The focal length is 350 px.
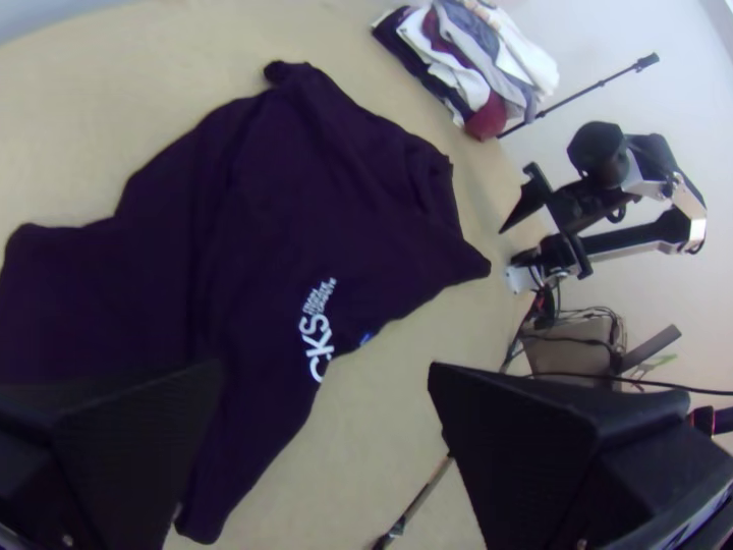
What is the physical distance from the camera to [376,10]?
64.3 cm

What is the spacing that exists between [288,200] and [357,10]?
0.55m

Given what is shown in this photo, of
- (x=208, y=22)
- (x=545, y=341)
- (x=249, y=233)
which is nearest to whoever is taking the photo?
(x=249, y=233)

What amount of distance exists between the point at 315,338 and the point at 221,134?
22.3 cm

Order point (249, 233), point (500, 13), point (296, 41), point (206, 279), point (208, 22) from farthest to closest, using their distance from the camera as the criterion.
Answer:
point (500, 13) → point (296, 41) → point (208, 22) → point (249, 233) → point (206, 279)

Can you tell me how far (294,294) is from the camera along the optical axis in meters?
0.32

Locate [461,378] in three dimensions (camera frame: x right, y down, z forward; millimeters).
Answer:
(26, 28, 90)

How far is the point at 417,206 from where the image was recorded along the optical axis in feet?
1.45

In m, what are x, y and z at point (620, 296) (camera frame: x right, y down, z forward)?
(1.522, 0.118, 1.688)

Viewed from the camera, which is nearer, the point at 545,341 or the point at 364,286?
the point at 364,286

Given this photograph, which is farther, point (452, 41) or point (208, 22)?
point (452, 41)

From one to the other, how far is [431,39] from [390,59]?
0.311 feet

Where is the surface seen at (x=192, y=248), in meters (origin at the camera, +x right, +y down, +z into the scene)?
(-0.144, -0.023, 0.267)

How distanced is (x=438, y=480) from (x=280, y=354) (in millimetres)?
294

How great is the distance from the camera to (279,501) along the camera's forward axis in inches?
10.92

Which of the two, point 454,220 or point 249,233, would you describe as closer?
point 249,233

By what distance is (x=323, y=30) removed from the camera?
0.50 meters

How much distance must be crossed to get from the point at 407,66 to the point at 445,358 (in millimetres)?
544

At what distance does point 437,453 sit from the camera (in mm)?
417

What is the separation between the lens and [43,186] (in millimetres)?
206

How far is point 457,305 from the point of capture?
50.7cm

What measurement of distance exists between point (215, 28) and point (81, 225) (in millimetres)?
333

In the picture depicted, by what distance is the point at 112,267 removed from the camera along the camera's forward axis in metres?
0.22
